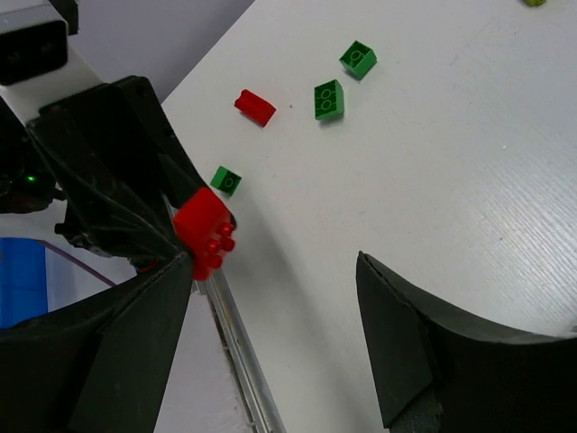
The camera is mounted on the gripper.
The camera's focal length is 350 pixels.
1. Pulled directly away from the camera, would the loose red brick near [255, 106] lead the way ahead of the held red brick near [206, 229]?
Yes.
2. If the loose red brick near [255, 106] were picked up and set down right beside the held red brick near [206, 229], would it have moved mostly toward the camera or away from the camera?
Toward the camera.
